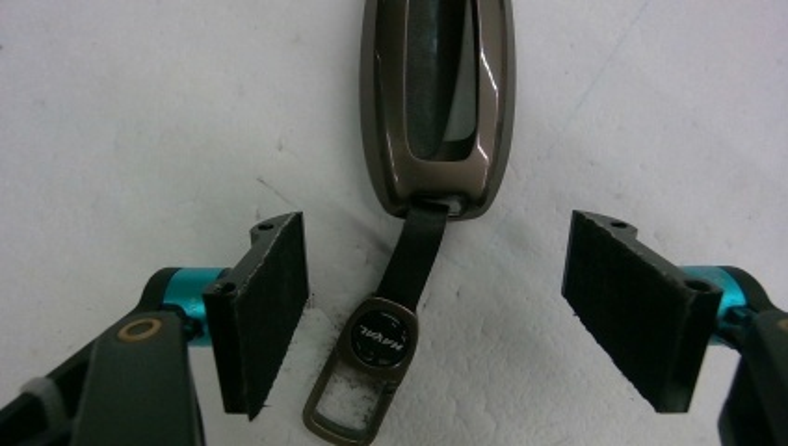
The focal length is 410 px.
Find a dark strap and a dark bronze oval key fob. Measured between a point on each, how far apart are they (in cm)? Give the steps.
Dark strap: at (409, 268), depth ≈ 10.8 cm
Dark bronze oval key fob: at (435, 43), depth ≈ 10.6 cm
Difference across the image ≈ 6.0 cm
Depth difference = 10.8 - 10.6 = 0.2 cm
Total distance = √(difference across the image² + depth difference²) = √(6.0² + 0.2²) = 6.0 cm
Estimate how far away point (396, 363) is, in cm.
10.9
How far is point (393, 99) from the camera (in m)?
0.10
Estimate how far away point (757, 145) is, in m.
0.13
